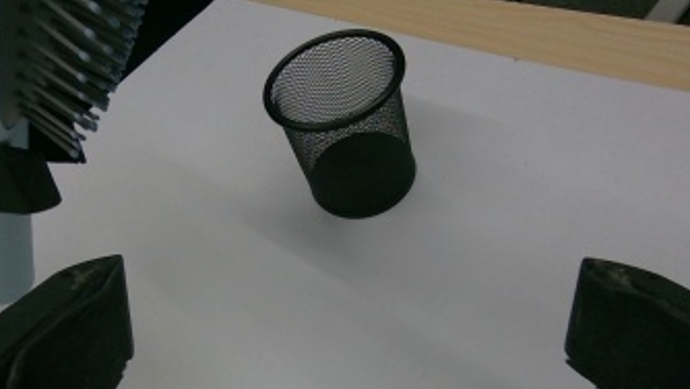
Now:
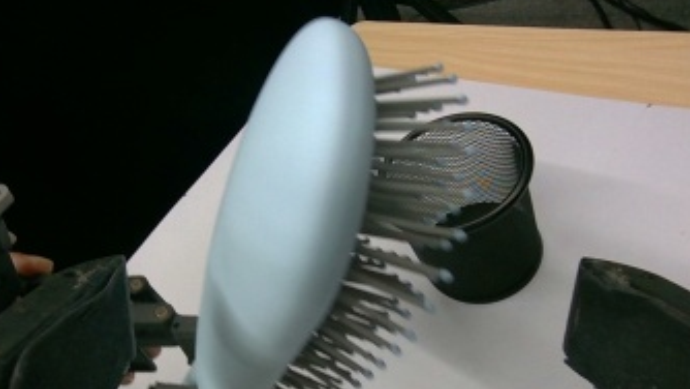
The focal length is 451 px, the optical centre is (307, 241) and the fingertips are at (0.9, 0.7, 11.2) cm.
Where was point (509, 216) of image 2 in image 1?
[388, 143]
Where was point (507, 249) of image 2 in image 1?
[384, 173]
